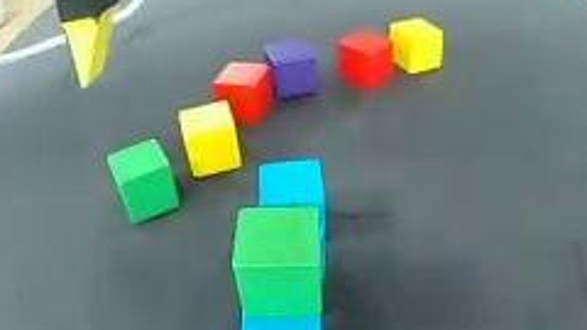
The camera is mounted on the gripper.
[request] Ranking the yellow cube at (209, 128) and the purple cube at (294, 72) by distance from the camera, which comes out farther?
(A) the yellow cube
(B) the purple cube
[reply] (B) the purple cube
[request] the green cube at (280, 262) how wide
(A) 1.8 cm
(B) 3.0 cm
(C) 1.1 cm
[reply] (B) 3.0 cm
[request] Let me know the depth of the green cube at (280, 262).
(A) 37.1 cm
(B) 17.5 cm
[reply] (B) 17.5 cm
